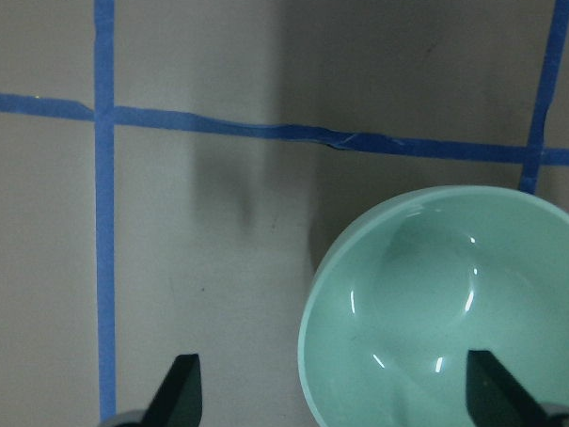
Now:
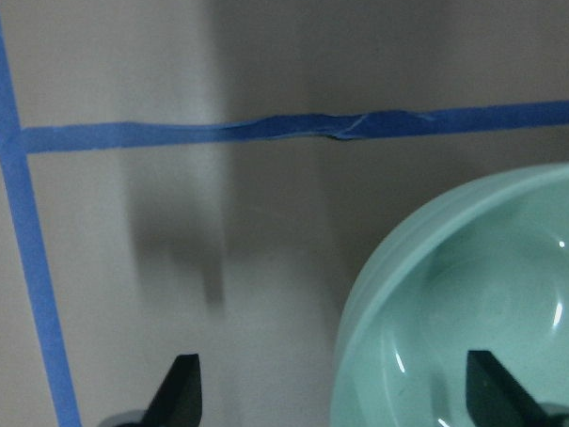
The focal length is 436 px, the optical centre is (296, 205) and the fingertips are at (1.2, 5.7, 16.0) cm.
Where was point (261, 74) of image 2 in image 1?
[290, 94]
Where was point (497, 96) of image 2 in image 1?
[451, 135]
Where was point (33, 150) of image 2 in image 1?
[119, 122]
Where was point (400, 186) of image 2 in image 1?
[372, 187]
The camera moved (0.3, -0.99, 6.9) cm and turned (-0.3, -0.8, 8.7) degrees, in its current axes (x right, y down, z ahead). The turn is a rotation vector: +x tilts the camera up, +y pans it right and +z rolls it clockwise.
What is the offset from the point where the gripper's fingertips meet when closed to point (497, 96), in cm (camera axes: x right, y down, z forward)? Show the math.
Match in image 1: (451, 135)
Lens distortion: small
With the camera's turn undone = (451, 135) rotated by (0.3, 0.8, -8.7) degrees = (445, 109)
Parallax in x = 445 - 497 = -52 px
Pixels from centre = 445 - 296 = 149 px
Depth = (focal length * move right - pixels from centre * move ahead) / parallax = (436 * 0.3 - 149 * 6.9) / (-52) = (130.8 - 1028.1) / (-52) = -897.3 / (-52) = 17.3 cm
Right of the camera = (x - centre x) * depth / focal length = (497 - 296) * 17.3 / 436 = 8.0 cm
Down from the camera = (y - centre y) * depth / focal length = (96 - 205) * 17.3 / 436 = -4.3 cm
Offset = (right, down, depth) - fingertips = (8.0, -4.3, 17.3) - (1.2, 5.7, 16.0) = (6.8, -10.0, 1.3) cm
Would the fingertips close on that exact spot? no
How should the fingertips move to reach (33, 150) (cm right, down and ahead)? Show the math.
Match in image 1: (119, 122)
Lens distortion: small
With the camera's turn undone = (119, 122) rotated by (0.3, 0.8, -8.7) degrees = (115, 147)
Parallax in x = 115 - 33 = 82 px
Pixels from centre = 115 - 296 = -181 px
Depth = (focal length * move right - pixels from centre * move ahead) / parallax = (436 * 0.3 - (-181) * 6.9) / 82 = (130.8 - (-1248.9)) / 82 = 1379.7 / 82 = 16.8 cm
Right of the camera = (x - centre x) * depth / focal length = (33 - 296) * 16.8 / 436 = -10.1 cm
Down from the camera = (y - centre y) * depth / focal length = (150 - 205) * 16.8 / 436 = -2.1 cm
Offset = (right, down, depth) - fingertips = (-10.1, -2.1, 16.8) - (1.2, 5.7, 16.0) = (-11.3, -7.8, 0.8) cm
Would the fingertips close on that exact spot? no
